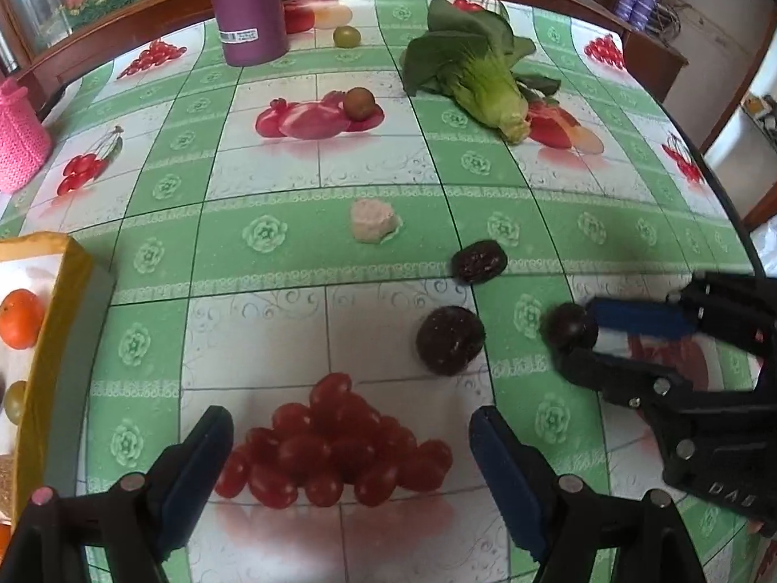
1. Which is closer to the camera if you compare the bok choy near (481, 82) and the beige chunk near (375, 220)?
Going with the beige chunk.
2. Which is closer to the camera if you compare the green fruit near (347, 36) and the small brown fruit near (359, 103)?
Going with the small brown fruit.
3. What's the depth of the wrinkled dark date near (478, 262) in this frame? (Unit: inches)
It's about 5.7 inches away.
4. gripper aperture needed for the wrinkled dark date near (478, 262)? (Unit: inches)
Roughly 0.7 inches.
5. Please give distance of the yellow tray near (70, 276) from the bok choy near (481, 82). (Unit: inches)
I'd say 10.3 inches.
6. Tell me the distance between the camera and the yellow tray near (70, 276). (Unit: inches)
Roughly 5.0 inches.
